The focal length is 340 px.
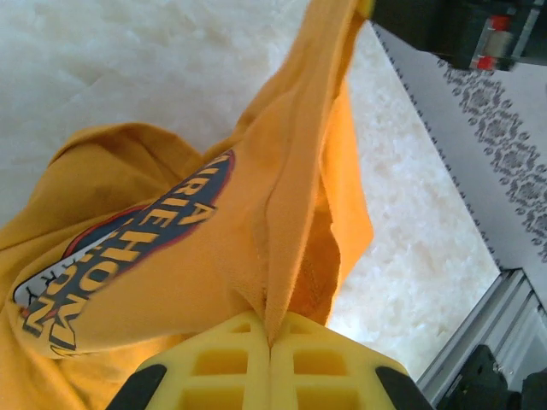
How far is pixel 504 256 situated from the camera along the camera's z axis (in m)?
0.624

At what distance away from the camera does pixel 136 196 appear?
27.8 cm

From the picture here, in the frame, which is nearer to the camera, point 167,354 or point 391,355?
point 167,354

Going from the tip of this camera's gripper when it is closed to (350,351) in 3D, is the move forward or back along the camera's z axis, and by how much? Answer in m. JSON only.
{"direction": "back", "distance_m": 0.024}

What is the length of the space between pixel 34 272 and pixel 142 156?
0.407 ft

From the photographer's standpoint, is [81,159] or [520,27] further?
[81,159]

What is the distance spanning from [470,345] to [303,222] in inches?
20.07

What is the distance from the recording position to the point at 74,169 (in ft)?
0.847

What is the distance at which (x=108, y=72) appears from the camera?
32.0 cm

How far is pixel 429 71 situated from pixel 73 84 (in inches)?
23.04

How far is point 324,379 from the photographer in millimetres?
61

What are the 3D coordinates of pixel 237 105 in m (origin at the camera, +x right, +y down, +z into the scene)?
(-0.035, -0.118, 0.388)

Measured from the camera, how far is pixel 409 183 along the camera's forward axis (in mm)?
514

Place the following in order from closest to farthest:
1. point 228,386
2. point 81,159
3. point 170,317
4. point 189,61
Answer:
point 228,386 → point 170,317 → point 81,159 → point 189,61

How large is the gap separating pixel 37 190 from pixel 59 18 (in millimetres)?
180

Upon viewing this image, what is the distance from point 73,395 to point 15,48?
0.926 ft

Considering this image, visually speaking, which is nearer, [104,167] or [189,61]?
[104,167]

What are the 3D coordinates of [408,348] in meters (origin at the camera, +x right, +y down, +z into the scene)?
(0.174, 0.174, 0.412)

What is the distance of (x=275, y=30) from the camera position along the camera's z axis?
0.460 meters

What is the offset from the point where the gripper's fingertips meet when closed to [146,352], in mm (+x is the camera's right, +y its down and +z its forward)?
(-83, 63, 131)

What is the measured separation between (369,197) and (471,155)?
0.289 m

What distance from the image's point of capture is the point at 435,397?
1.327ft

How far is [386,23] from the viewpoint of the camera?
17.0 cm

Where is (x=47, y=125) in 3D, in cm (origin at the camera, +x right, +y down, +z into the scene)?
(-18.5, -7.0, 27.9)

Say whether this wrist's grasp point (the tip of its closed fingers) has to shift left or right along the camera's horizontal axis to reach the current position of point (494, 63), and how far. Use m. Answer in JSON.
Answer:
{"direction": "right", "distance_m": 0.094}

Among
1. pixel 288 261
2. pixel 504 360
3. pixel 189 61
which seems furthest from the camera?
pixel 504 360

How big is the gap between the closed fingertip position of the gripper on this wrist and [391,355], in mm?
364
